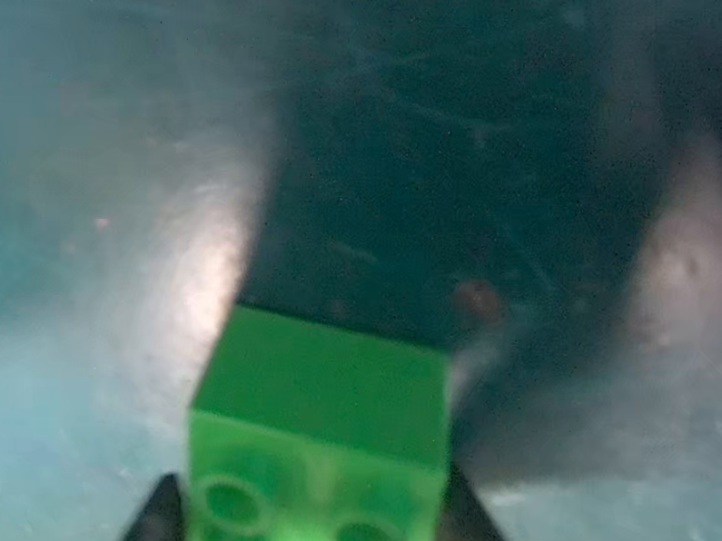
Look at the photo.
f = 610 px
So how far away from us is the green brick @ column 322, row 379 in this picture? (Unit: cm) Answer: It's about 8.2 centimetres away.
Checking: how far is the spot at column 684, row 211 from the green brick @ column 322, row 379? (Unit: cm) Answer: Around 4.7 centimetres.
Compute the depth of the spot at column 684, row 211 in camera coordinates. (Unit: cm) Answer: Close to 7.4 centimetres.
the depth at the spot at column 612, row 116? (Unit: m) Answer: I'd say 0.069 metres.
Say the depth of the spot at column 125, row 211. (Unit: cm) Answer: Somewhere near 8.3 centimetres.
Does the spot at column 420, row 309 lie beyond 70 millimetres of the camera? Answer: Yes
